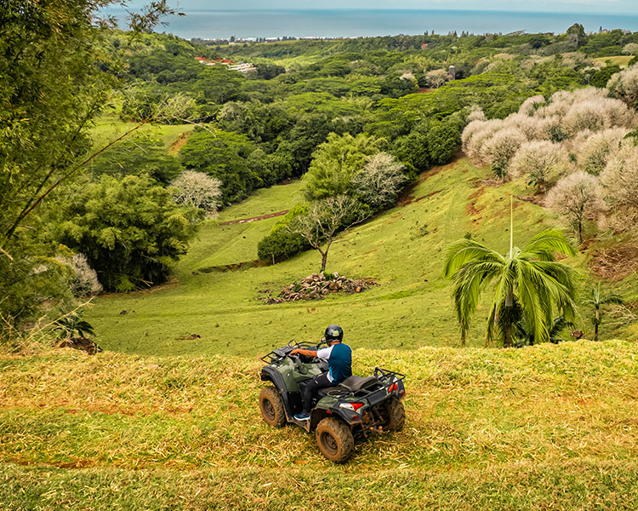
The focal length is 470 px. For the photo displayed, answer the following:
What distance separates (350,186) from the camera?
191 feet

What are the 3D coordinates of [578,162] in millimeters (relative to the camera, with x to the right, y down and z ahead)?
(22000, -7886, 39375)

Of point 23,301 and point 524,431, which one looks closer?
point 524,431

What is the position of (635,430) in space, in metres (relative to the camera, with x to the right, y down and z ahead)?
(5.09, 2.81, 7.48)

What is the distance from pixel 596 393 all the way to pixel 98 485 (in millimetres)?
8622

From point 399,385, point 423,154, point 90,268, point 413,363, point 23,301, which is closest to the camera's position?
point 399,385

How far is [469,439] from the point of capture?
742cm

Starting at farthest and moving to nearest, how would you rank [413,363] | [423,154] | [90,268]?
[423,154] → [90,268] → [413,363]

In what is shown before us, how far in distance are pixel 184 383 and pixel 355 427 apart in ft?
14.7

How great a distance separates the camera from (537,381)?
370 inches

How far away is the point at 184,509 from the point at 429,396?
516cm

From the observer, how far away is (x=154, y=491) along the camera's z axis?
19.9 ft

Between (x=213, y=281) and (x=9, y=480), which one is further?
(x=213, y=281)

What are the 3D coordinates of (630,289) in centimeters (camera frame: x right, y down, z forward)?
(1508, 167, 2250)

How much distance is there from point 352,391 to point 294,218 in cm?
4480

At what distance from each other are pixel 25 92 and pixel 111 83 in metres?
2.35

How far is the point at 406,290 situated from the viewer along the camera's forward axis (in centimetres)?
3325

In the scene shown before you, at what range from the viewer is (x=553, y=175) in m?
38.6

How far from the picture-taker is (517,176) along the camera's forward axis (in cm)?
4397

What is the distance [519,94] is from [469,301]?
246 ft

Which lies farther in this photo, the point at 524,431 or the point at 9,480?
the point at 524,431

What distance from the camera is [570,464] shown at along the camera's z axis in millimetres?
6328

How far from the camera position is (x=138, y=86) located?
48.4 feet
